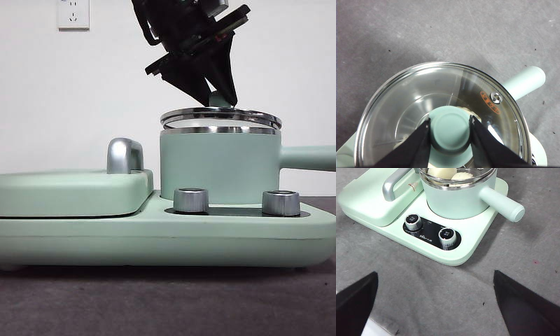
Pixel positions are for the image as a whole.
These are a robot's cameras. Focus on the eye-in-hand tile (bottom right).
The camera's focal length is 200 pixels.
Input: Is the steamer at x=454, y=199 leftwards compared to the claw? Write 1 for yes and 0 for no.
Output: 0
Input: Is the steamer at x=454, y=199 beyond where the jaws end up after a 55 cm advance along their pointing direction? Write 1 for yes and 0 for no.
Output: 0
